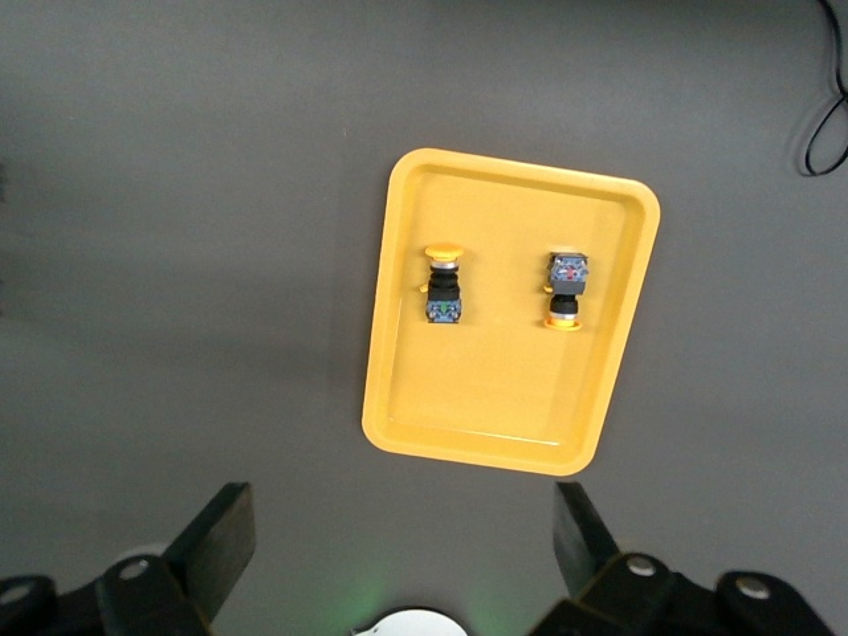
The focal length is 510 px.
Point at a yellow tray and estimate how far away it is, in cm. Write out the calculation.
Pixel: (493, 390)
Edge pixels: (483, 464), (529, 164)
Size in pixels = √((529 - 483)² + (464 - 164)²) = 304 px
True size ≈ 33.2 cm
Depth = focal length · true size / size in pixels = 510 · 33.2 / 304 = 55.7 cm
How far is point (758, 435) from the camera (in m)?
0.59
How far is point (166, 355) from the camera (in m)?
0.59
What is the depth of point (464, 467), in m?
0.62
